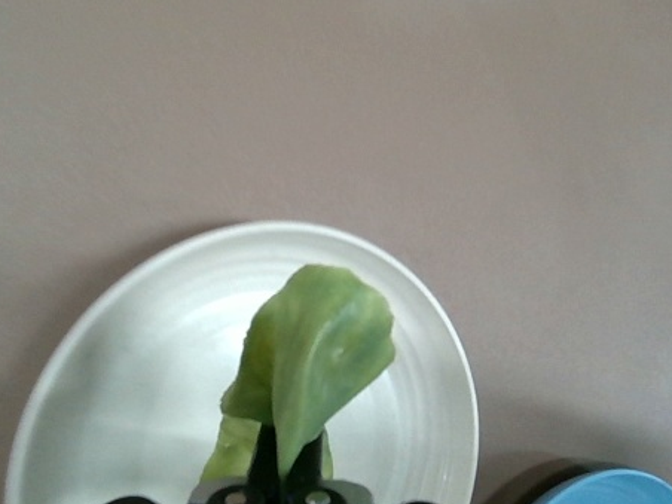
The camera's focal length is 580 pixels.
Query: ok so the lettuce seen at column 311, row 364 and the spot at pixel column 396, row 312, which one is further away from the camera in this shot
Result: the spot at pixel column 396, row 312
Query: Which is the more distant of the beige plate seen at column 115, row 367 and the spot at pixel column 338, row 168?
Result: the spot at pixel column 338, row 168
Query: Give me the depth of the spot at pixel column 601, row 476. Report lengths in centimetres. Say it as you would aloud.
Result: thirty centimetres
Query: So how far away from us is the spot at pixel column 446, row 67 in this picture (centimetres)? Say it as you would aloud.
Result: thirty centimetres
